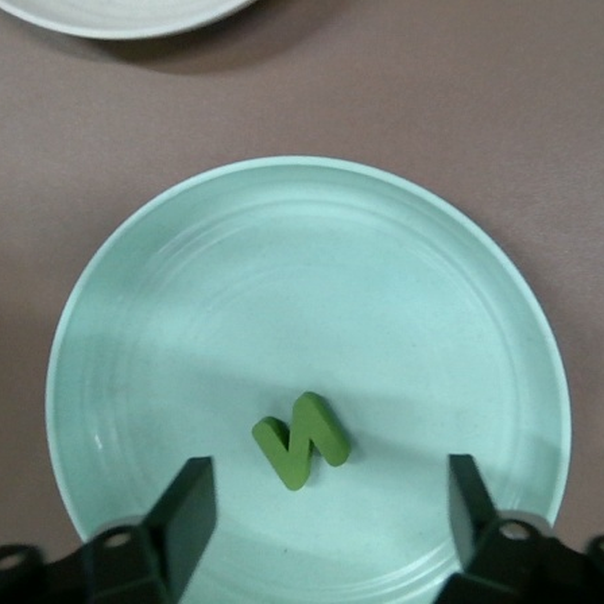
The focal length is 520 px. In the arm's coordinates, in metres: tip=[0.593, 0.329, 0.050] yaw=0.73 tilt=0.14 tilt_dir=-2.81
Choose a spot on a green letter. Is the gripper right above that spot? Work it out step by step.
Green letter: at (298, 440)
Going straight down, the gripper lands at: (353, 422)
Error right in the picture ≈ -0.022 m
Error up in the picture ≈ -0.005 m
Picture right, in the arm's axes = (cos(yaw), sin(yaw)) = (cos(0.73), sin(0.73)) = (0.745, 0.667)
Picture up, in the arm's axes = (-sin(yaw), cos(yaw)) = (-0.667, 0.745)
Move = error right × picture right + error up × picture up = -0.022 × (0.745, 0.667) + (-0.005) × (-0.667, 0.745) = (-0.013, -0.018) m
New position = tip + move = (0.593, 0.329) + (-0.013, -0.018) = (0.580, 0.311) m
Length of the move = √((-0.013)² + (-0.018)²) = 0.022 m
Lined up (within 0.02 m)? 0.022 ≥ 0.02, so no
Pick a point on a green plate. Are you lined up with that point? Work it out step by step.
Green plate: at (135, 295)
Going straight down, the gripper lands at: (353, 422)
Error right in the picture ≈ -0.087 m
Error up in the picture ≈ 0.053 m
Picture right, in the arm's axes = (cos(yaw), sin(yaw)) = (cos(0.73), sin(0.73)) = (0.745, 0.667)
Picture up, in the arm's axes = (-sin(yaw), cos(yaw)) = (-0.667, 0.745)
Move = error right × picture right + error up × picture up = -0.087 × (0.745, 0.667) + 0.053 × (-0.667, 0.745) = (-0.100, -0.019) m
New position = tip + move = (0.593, 0.329) + (-0.100, -0.019) = (0.493, 0.310) m
Length of the move = √((-0.100)² + (-0.019)²) = 0.102 m
Lined up (within 0.02 m)? 0.102 ≥ 0.02, so no
